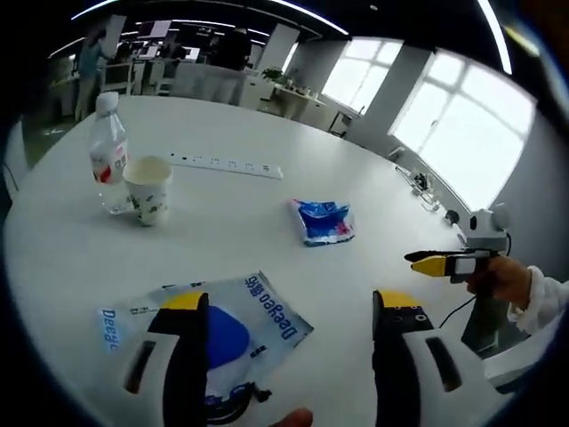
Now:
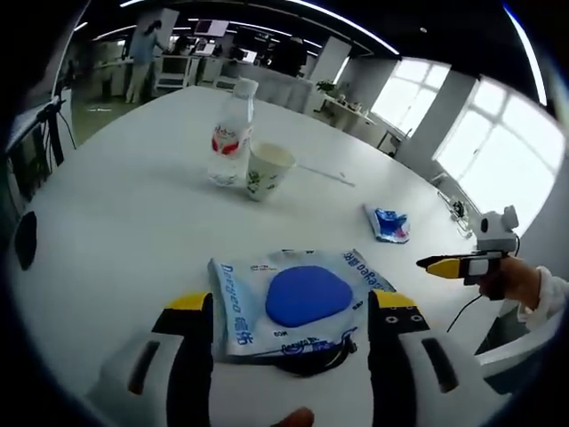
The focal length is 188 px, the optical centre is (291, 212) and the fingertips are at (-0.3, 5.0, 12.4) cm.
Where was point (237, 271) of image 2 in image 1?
[119, 316]
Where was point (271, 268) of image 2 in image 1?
[152, 309]
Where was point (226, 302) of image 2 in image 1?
[105, 352]
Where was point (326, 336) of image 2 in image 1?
[214, 391]
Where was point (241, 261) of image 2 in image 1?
[122, 305]
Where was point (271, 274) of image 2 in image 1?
[151, 317]
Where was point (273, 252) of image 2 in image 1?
[153, 290]
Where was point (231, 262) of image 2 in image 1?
[114, 306]
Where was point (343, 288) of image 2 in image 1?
[237, 330]
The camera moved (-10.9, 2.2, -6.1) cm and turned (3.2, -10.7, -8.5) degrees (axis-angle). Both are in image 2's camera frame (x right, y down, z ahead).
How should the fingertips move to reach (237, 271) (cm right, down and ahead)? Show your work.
Match in image 1: (119, 316)
Lens distortion: too large to triangulate
Depth by eye ~ 19.4 cm
Right of the camera ~ -5.9 cm
Down from the camera ~ 6.6 cm
From the fingertips = (right, down, depth) - fingertips = (-5.9, 6.6, 19.4) - (-0.3, 5.0, 12.4) = (-5.6, 1.6, 7.0) cm
Between the fingers? no
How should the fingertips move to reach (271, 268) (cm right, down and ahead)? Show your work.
Match in image 1: (152, 309)
Lens distortion: too large to triangulate
Depth by eye ~ 21.7 cm
Right of the camera ~ -2.3 cm
Down from the camera ~ 6.7 cm
From the fingertips = (right, down, depth) - fingertips = (-2.3, 6.7, 21.7) - (-0.3, 5.0, 12.4) = (-2.0, 1.7, 9.3) cm
Between the fingers? no
